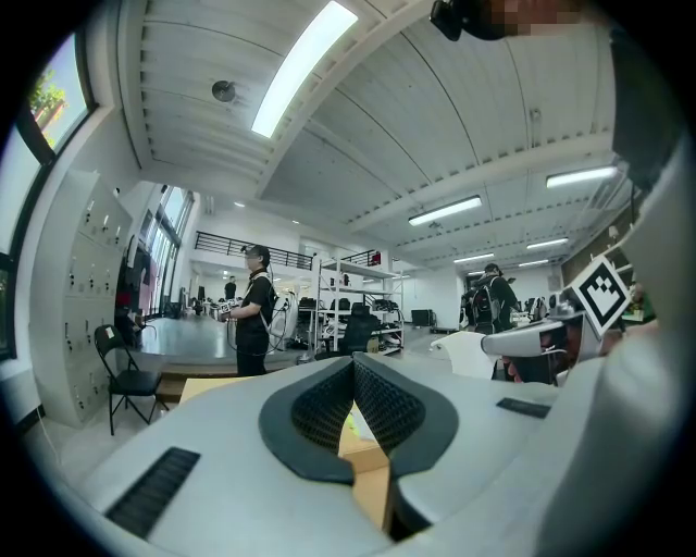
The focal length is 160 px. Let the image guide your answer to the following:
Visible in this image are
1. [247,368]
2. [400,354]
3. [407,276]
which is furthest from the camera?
[407,276]

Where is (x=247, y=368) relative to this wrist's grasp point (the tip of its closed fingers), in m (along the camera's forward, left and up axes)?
(1.010, 0.844, -0.701)

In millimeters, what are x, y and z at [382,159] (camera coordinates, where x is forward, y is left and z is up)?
(1733, -399, 1426)

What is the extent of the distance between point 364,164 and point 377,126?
55.2 cm

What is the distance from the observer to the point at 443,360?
108.69 inches

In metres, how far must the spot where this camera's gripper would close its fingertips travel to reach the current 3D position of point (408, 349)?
4.075

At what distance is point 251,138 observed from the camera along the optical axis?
1.349 metres

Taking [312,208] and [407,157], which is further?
[312,208]

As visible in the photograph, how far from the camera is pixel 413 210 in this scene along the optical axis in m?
2.771

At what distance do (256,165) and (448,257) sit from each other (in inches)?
207.91

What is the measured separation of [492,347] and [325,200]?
9.390ft

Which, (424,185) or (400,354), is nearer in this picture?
(424,185)

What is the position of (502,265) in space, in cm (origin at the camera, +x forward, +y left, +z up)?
(448.4, -533.4, 36.5)

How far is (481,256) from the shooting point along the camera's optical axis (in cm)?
400.7

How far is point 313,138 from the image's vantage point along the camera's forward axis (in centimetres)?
145.7

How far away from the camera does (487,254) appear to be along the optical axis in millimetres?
3831

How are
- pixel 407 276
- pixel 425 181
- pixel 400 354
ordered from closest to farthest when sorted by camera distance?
pixel 425 181 < pixel 400 354 < pixel 407 276

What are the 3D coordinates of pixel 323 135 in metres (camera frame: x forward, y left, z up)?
(1.415, 0.273, 1.495)

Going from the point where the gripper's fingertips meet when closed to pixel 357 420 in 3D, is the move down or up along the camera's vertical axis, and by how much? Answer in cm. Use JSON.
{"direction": "down", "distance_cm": 27.8}

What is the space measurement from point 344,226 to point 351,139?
6.385 ft

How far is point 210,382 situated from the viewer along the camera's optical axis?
1.630ft

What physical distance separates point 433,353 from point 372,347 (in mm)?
1581

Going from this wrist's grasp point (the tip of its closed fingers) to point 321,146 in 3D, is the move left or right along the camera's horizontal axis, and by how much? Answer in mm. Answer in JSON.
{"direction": "left", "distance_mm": 325}

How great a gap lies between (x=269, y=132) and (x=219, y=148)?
1003mm

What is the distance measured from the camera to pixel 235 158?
61.87 inches

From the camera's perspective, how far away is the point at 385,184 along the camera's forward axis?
7.146 ft

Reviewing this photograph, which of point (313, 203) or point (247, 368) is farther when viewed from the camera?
point (313, 203)
